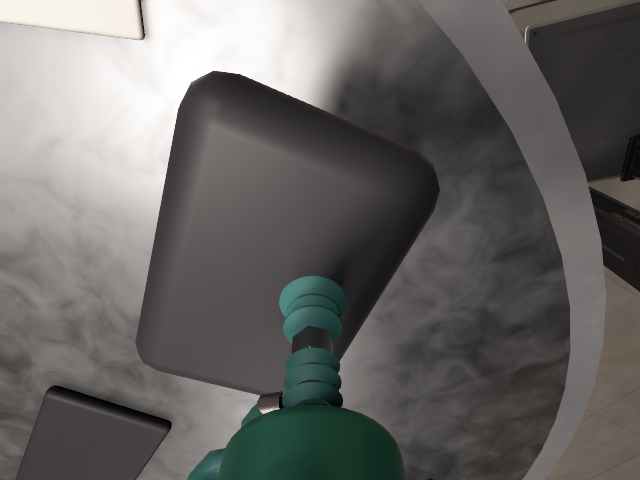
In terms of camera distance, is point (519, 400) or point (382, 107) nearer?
point (382, 107)

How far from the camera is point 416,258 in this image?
1.167ft

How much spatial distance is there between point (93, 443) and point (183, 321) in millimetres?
529

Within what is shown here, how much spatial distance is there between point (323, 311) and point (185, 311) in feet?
0.178

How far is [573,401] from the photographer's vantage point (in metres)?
0.485

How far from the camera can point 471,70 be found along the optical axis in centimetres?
26.7

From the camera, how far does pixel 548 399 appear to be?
0.481 metres

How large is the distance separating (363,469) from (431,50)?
0.944 ft

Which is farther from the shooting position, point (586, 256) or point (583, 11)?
point (583, 11)

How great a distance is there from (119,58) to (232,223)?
24.2 cm

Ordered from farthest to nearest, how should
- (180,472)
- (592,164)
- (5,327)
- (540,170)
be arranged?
(592,164)
(180,472)
(5,327)
(540,170)

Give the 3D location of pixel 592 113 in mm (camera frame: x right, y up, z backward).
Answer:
(779, 362, -945)

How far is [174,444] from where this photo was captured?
1.712 feet

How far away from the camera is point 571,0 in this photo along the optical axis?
2.801 ft

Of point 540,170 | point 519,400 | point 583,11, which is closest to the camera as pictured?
point 540,170

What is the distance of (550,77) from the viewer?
0.897 metres

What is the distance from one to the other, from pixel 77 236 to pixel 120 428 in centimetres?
30.4

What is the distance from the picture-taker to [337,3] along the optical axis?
243 millimetres

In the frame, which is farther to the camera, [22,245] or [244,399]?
[244,399]

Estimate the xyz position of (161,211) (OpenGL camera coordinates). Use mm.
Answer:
(-53, 9, -110)

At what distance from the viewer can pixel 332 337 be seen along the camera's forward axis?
110 millimetres

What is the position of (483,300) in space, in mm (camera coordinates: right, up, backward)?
(191, -71, -386)

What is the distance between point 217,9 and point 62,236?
26.5 centimetres
